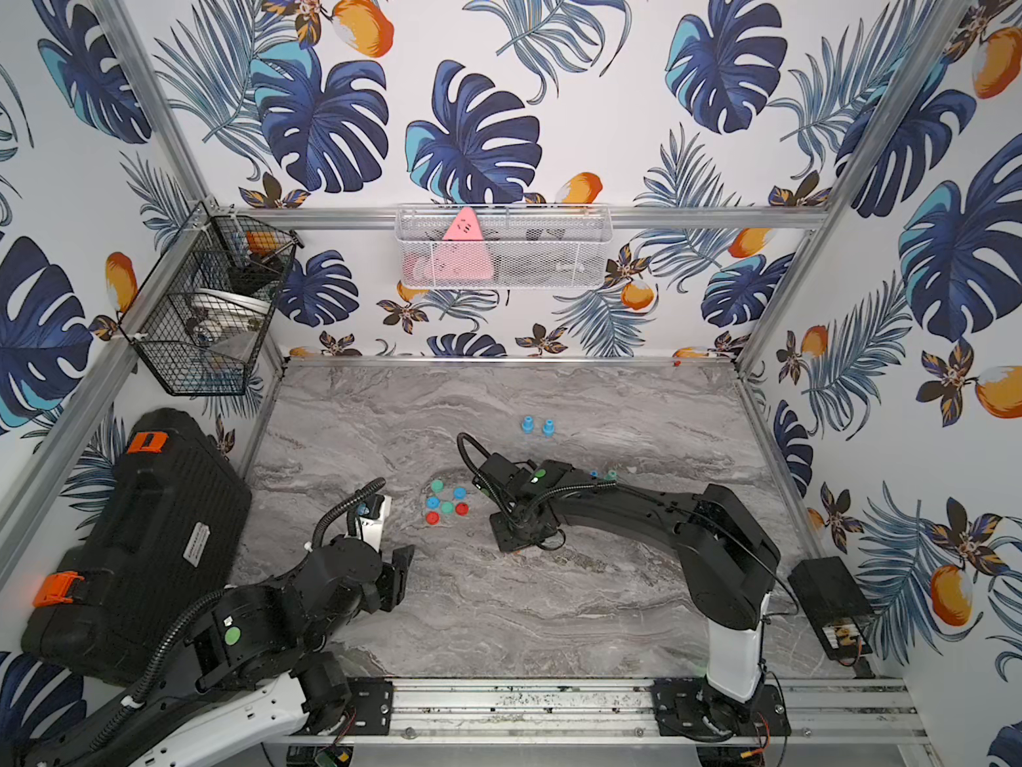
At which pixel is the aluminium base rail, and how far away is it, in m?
(427, 709), 0.773 m
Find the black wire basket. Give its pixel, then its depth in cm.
(201, 326), 84.7 cm
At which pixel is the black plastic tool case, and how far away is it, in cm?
(168, 537), 72.9 cm
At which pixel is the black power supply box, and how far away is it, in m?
(824, 587), 0.819 m
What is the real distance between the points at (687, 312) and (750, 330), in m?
0.177
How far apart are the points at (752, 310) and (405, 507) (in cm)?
92.9
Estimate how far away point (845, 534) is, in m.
0.924
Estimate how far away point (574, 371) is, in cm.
122.6
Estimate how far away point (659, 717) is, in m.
0.746
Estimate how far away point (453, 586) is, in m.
0.887
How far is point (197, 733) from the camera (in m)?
0.556
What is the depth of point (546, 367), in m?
1.270
